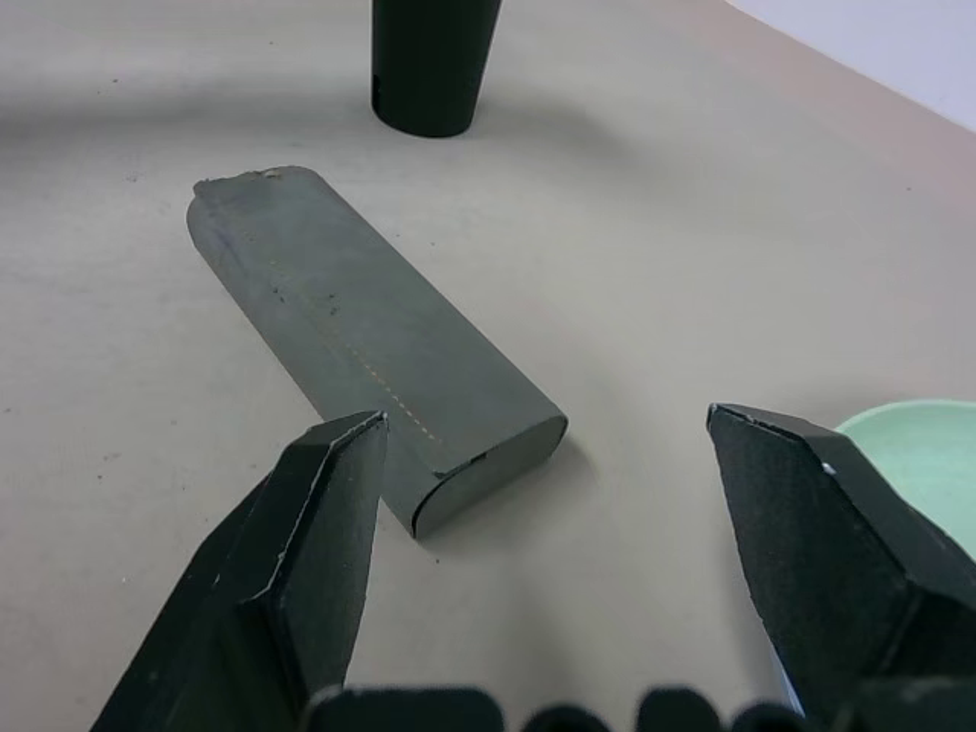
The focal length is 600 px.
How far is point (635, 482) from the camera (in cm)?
18.8
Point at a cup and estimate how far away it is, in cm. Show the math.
Position in the image: (432, 61)
Edge pixels: (371, 69), (484, 69)
Size in the image = 484 − 371 = 113 px
Physical size ≈ 5.5 cm
Depth = focal length × physical size / size in the image = 600 × 5.5 / 113 = 29.2 cm
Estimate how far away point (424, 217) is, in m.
0.261
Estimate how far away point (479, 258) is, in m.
0.248
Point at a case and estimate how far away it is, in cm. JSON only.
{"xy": [375, 359], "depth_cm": 16.1}
